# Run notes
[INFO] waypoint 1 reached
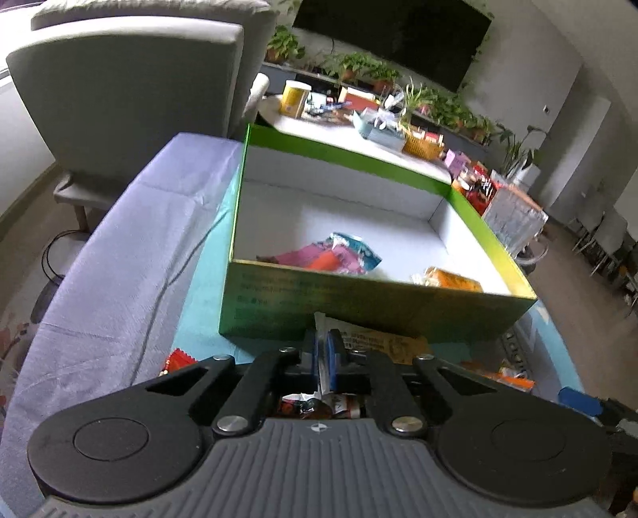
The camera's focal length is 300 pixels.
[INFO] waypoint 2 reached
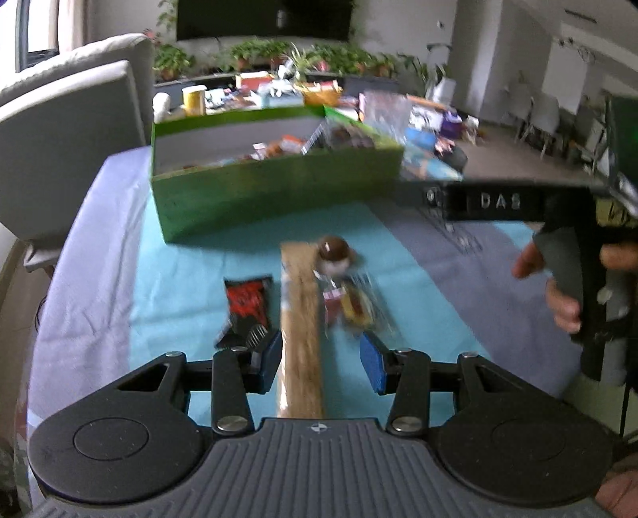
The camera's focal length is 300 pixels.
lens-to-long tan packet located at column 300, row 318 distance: 7.8 inches
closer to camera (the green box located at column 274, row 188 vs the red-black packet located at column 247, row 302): the red-black packet
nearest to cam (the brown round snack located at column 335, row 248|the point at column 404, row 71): the brown round snack located at column 335, row 248
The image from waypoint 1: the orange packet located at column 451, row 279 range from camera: 10.0 inches
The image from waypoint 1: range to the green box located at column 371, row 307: 7.4 inches
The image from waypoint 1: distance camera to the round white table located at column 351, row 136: 37.1 inches
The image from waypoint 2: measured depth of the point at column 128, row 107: 18.6 inches
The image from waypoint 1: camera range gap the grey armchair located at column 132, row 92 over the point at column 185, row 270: 8.2 inches
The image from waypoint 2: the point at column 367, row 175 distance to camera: 12.8 inches
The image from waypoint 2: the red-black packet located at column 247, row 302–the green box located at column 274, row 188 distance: 5.0 inches
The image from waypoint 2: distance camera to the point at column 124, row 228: 10.8 inches
